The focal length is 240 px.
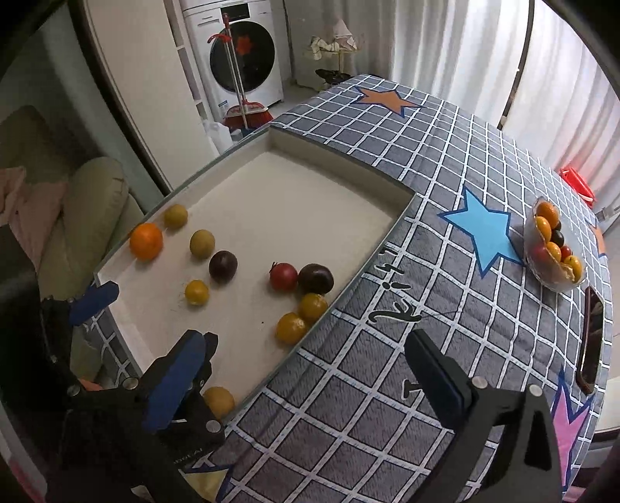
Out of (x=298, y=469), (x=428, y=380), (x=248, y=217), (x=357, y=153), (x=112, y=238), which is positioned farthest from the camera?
(x=112, y=238)

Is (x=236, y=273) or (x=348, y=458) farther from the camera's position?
(x=236, y=273)

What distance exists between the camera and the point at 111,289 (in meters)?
0.15

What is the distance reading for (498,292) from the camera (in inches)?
7.41

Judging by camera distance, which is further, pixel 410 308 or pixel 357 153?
pixel 357 153

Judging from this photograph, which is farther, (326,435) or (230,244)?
(230,244)

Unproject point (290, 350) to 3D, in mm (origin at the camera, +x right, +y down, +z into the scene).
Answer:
(-11, 68, 180)

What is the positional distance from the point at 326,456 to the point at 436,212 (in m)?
0.27

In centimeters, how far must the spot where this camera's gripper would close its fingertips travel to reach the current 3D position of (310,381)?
6.6

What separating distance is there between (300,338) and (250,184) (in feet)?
0.62

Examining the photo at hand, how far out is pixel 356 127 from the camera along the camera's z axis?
1.067 ft

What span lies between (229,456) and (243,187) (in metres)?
0.28

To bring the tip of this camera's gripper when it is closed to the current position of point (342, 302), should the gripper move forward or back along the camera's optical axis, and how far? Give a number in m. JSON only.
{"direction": "forward", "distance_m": 0.067}

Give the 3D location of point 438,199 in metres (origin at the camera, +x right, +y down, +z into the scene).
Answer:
(0.161, -0.079, 0.247)

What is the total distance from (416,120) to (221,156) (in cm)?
34.0

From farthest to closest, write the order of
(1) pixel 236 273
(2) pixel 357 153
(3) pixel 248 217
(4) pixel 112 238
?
(4) pixel 112 238 → (2) pixel 357 153 → (3) pixel 248 217 → (1) pixel 236 273

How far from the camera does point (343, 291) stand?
0.565 feet

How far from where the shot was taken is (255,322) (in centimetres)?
19.1

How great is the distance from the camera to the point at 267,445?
0.472 feet

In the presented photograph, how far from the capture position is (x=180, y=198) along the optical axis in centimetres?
23.7

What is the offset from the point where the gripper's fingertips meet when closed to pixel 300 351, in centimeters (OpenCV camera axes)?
(-0.4, 3.3, 5.1)

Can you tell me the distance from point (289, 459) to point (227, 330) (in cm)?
12.0

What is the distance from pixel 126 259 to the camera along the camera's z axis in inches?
8.50

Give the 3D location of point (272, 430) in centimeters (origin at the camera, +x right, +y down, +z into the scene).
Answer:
(-2.4, 12.8, 15.0)

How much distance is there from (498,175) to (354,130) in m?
0.25

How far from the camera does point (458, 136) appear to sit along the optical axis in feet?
1.05

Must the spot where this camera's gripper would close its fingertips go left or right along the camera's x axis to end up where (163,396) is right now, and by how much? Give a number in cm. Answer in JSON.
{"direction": "left", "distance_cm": 5.1}
